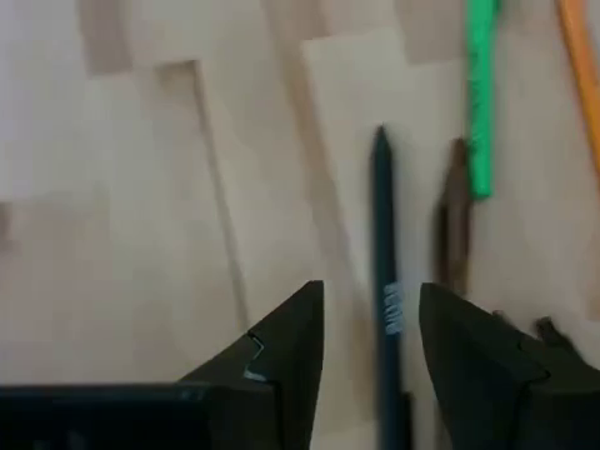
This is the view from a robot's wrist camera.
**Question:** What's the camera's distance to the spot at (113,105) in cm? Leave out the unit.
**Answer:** 16.8

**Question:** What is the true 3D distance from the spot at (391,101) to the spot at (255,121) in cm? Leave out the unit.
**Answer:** 5.7

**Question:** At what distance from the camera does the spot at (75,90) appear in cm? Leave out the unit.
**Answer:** 16.9

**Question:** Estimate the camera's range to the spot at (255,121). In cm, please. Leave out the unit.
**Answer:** 16.7

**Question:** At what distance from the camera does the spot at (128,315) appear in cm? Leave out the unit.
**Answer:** 15.4

